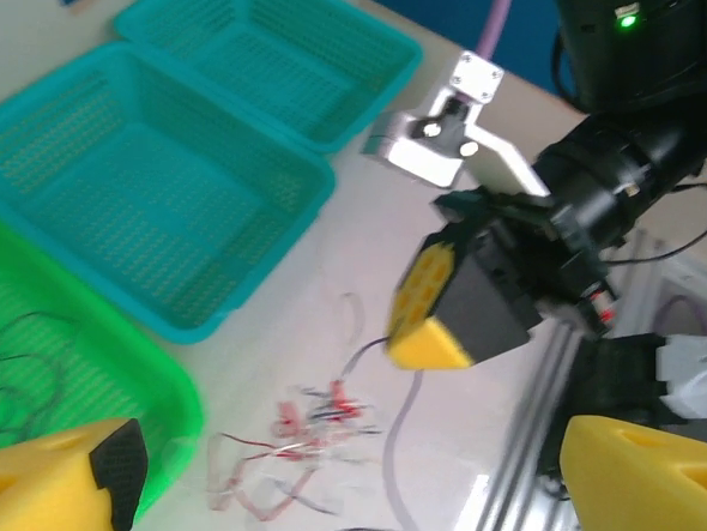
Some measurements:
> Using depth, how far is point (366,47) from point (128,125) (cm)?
around 36 cm
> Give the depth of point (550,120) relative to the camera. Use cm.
around 66 cm
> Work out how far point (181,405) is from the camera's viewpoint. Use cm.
around 41 cm
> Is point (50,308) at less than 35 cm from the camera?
no
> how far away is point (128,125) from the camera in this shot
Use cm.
around 64 cm
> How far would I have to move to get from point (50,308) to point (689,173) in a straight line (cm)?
around 57 cm
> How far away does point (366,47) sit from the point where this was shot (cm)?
around 70 cm
